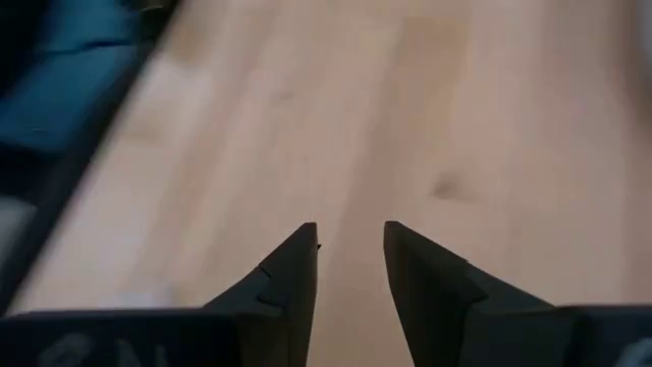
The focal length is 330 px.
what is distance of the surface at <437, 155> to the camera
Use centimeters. 19.7 centimeters
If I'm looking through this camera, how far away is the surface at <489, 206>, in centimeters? 18.2 centimeters
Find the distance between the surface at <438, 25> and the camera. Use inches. 9.1 inches
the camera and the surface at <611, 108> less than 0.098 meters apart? nope
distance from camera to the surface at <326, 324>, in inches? 6.8 inches
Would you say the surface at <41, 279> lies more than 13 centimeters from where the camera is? yep
